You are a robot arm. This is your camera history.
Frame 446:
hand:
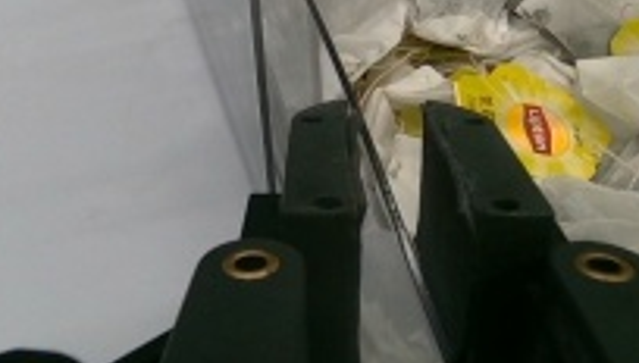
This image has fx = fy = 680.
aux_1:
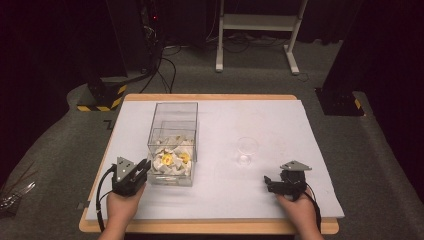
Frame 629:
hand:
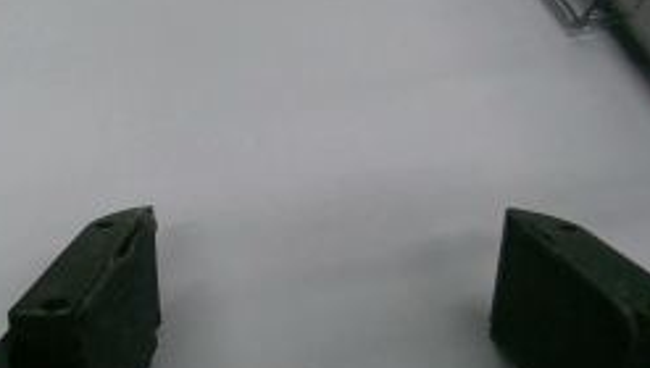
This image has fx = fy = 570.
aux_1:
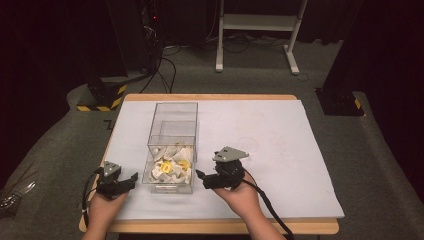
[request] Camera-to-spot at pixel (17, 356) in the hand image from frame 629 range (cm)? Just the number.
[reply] 6.0
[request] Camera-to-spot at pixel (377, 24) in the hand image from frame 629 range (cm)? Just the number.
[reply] 15.4
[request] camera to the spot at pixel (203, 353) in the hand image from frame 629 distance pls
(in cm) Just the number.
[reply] 10.4
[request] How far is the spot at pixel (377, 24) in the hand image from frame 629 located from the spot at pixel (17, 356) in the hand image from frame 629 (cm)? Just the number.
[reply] 12.1
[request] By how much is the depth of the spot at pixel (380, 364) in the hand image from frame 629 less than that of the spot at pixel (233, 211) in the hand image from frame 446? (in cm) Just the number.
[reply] 11.6
